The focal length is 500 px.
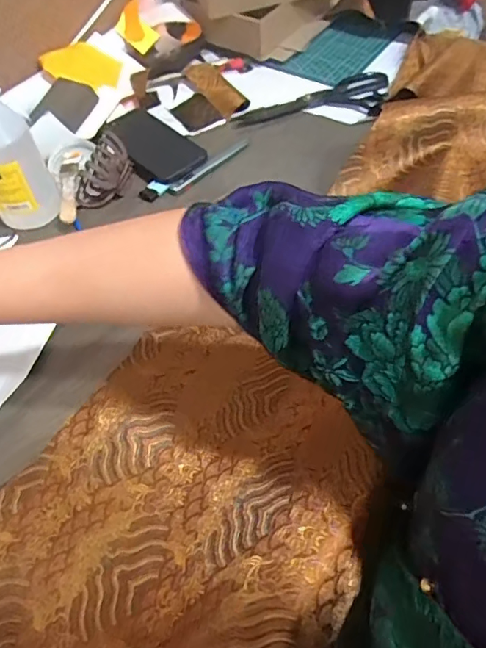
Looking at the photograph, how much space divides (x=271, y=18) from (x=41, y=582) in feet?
2.63

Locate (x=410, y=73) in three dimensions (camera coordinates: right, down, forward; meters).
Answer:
(0.256, -0.382, 0.760)

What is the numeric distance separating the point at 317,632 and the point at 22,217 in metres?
0.54

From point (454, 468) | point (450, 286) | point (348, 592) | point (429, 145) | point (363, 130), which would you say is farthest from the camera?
point (363, 130)

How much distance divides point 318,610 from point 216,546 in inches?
3.57

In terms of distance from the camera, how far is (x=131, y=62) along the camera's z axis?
2.671ft

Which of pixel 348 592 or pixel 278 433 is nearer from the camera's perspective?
pixel 348 592

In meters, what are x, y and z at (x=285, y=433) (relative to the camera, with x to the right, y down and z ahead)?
(0.036, 0.093, 0.423)

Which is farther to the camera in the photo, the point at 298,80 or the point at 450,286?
the point at 298,80

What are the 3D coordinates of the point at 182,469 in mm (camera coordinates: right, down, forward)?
(-53, 128, 437)

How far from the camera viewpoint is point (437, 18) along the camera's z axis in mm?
1339

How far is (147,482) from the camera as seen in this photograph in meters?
0.44

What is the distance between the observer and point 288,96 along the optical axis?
832mm

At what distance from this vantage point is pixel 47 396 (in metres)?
0.49

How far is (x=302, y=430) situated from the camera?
0.42 metres

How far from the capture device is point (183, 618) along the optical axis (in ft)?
1.11

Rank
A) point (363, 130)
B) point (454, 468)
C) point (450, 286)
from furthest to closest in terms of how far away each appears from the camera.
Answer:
point (363, 130), point (454, 468), point (450, 286)

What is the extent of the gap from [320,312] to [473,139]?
0.45m

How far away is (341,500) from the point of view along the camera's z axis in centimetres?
35.3

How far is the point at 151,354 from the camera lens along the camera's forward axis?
505 mm

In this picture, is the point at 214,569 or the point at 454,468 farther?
the point at 214,569

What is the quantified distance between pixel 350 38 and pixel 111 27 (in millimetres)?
399

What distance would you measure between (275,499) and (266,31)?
0.71 metres
